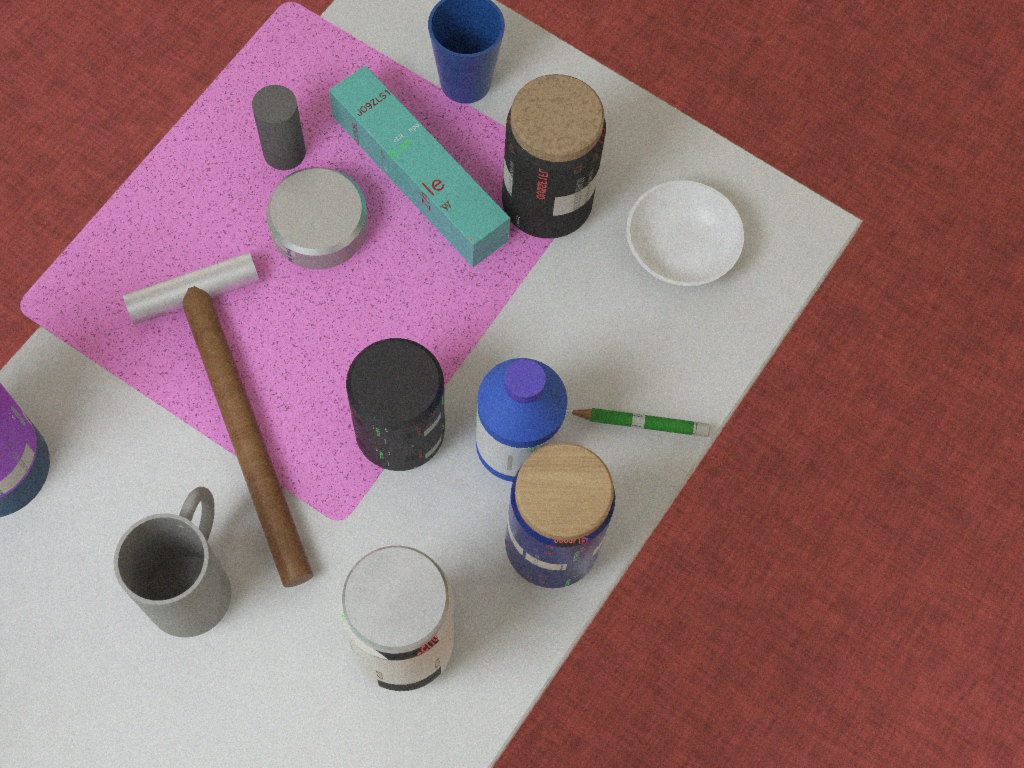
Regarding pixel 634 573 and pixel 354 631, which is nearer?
pixel 354 631

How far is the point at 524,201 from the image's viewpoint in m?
1.210

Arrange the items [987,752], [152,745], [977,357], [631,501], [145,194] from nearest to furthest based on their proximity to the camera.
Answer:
[152,745]
[631,501]
[145,194]
[987,752]
[977,357]

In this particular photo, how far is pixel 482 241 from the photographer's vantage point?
1219 millimetres

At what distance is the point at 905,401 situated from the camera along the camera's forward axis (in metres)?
2.105

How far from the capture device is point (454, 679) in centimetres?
112.3

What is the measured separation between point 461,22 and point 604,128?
0.662 feet

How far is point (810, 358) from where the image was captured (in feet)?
6.971

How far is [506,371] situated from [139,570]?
0.318m

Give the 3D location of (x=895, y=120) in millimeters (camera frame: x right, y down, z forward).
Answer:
(603, -414, 2279)

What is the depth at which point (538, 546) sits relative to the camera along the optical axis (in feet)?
3.427

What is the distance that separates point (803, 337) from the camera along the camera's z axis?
2.137m

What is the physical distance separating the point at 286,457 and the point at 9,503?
0.218 meters

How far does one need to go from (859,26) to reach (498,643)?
154.7 cm

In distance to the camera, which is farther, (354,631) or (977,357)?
(977,357)

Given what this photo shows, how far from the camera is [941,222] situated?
7.269 feet

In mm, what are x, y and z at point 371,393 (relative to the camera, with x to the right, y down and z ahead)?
(-105, 7, 1088)
